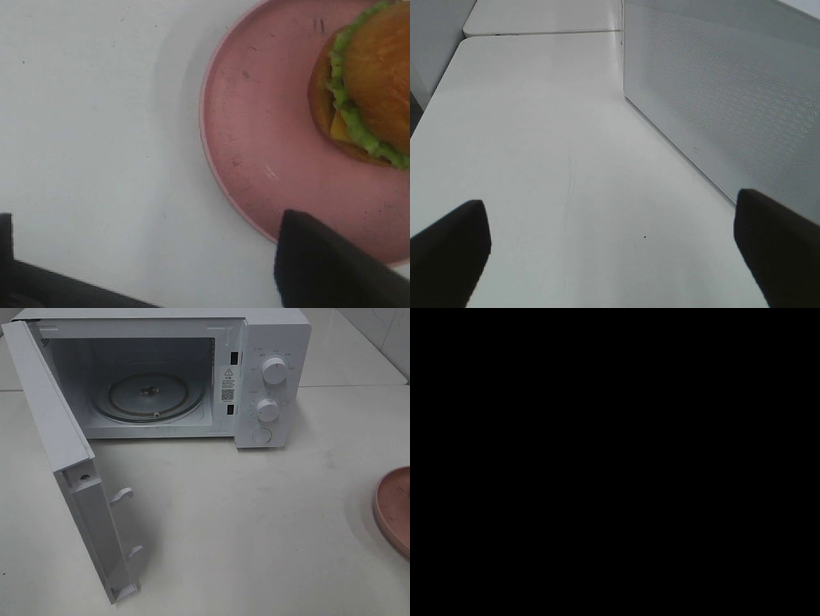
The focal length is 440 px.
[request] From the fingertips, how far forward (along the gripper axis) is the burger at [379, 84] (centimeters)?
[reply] Approx. 14.0 centimetres.
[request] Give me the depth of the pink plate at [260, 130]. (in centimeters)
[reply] Approx. 32.5 centimetres.
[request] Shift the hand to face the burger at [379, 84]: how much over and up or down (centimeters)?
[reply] 13.6 centimetres right, 0.6 centimetres up.
